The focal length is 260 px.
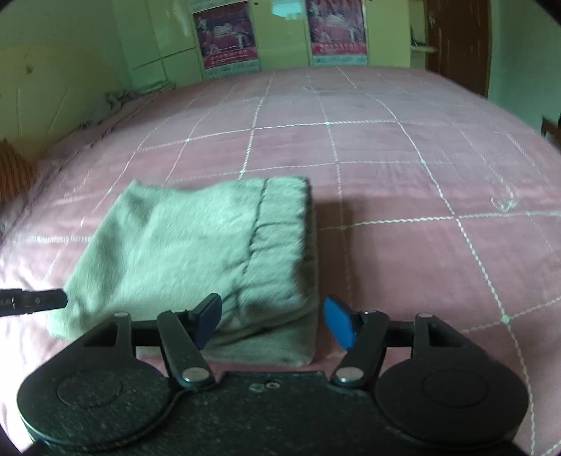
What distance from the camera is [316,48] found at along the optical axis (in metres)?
1.319

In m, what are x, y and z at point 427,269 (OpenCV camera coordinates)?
(0.134, 0.026, 0.204)

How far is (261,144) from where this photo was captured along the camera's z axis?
0.426 metres

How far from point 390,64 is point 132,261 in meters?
1.828

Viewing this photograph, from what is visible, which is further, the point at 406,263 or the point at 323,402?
the point at 406,263

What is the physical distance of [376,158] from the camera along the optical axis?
347 millimetres

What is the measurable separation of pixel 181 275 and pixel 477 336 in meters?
0.265

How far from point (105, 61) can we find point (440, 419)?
2.039 metres

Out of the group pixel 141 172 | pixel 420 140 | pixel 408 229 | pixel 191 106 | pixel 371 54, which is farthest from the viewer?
pixel 371 54

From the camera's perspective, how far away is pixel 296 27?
1233 millimetres

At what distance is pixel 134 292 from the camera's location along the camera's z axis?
226 mm

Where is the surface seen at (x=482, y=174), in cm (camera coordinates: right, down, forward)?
(30.8, -10.0, 29.1)

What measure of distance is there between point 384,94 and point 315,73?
0.413 m

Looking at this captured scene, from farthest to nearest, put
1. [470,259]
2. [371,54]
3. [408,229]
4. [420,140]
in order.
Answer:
[371,54], [420,140], [408,229], [470,259]

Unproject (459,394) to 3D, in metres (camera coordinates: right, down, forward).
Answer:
(0.043, 0.036, 0.042)

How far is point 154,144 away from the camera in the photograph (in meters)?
0.537

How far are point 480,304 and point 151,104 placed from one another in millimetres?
1331

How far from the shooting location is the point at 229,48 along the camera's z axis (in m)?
1.359

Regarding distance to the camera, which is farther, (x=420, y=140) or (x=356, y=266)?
(x=420, y=140)

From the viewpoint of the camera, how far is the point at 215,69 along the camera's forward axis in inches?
57.73

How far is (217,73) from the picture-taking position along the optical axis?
4.884 feet

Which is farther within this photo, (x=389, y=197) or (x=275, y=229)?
(x=389, y=197)

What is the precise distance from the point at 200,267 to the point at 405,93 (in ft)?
2.263
